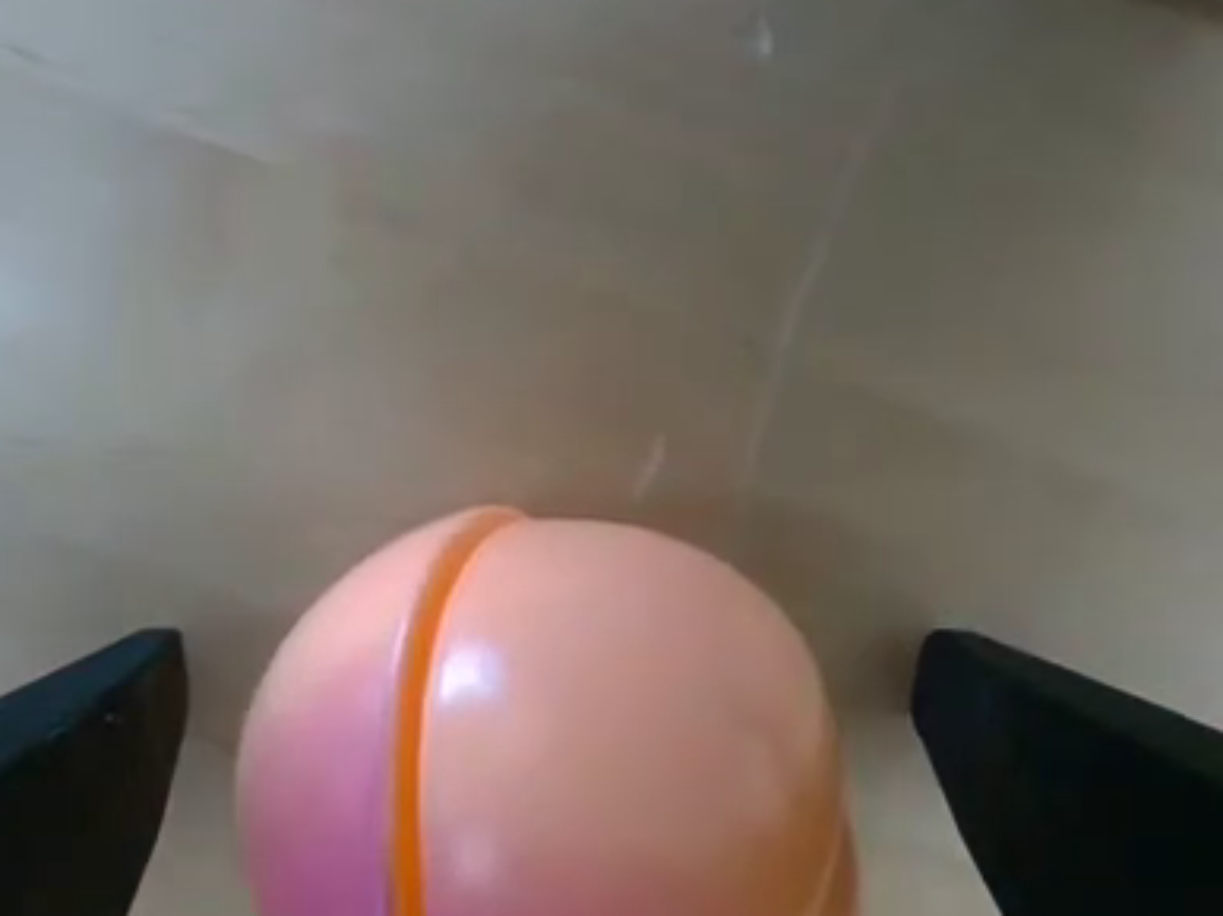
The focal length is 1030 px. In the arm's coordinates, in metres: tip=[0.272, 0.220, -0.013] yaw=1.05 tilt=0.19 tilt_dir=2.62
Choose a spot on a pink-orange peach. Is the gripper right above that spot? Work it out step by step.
Pink-orange peach: at (541, 797)
Going straight down, the gripper lands at: (579, 684)
Offset right in the picture ~ -0.006 m
Offset up in the picture ~ 0.004 m
Picture right, in the arm's axes = (cos(yaw), sin(yaw)) = (cos(1.05), sin(1.05)) = (0.498, 0.867)
Picture up, in the arm's axes = (-sin(yaw), cos(yaw)) = (-0.867, 0.498)
Move = offset right * picture right + offset up * picture up = -0.006 * (0.498, 0.867) + 0.004 * (-0.867, 0.498) = (-0.006, -0.003) m
New position = tip + move = (0.272, 0.220) + (-0.006, -0.003) = (0.266, 0.217) m
Length of the move = sqrt((-0.006)**2 + (-0.003)**2) = 0.007 m
Lined up (within 0.02 m)? 0.007 < 0.02, so yes
